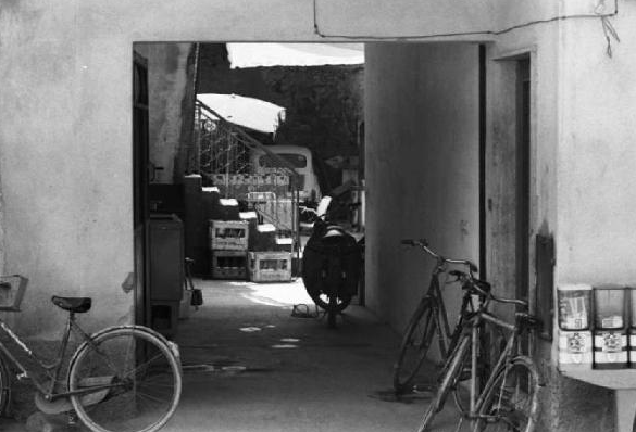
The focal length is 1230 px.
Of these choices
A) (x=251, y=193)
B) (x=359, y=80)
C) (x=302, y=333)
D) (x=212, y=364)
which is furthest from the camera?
(x=359, y=80)

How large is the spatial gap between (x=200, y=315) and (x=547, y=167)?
762cm

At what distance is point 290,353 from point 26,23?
4.66 metres

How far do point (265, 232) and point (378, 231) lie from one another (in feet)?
17.0

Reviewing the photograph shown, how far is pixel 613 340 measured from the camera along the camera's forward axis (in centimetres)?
735

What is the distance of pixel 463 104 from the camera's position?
9967 mm

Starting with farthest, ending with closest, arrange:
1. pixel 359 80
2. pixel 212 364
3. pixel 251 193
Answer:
1. pixel 359 80
2. pixel 251 193
3. pixel 212 364

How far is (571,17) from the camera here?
7.37 meters

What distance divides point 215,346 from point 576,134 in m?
5.66

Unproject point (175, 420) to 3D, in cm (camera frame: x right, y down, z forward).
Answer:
(-99, 143, 856)

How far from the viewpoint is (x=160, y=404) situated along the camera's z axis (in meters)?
8.98

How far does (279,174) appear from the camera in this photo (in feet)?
69.0

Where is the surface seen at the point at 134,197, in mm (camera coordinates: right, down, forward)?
(-1424, -147, 9533)

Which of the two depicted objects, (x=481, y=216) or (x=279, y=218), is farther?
(x=279, y=218)

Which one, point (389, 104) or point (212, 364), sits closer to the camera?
point (212, 364)

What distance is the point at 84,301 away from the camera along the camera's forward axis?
7979 mm

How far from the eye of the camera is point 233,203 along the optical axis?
1977 centimetres

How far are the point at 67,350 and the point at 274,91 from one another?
932 inches

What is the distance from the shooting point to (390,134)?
535 inches

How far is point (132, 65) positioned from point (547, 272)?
3.12 meters

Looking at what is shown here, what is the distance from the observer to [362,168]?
20.5m

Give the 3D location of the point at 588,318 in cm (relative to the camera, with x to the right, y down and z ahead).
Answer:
(162, 61, 735)

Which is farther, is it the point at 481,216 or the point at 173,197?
the point at 173,197
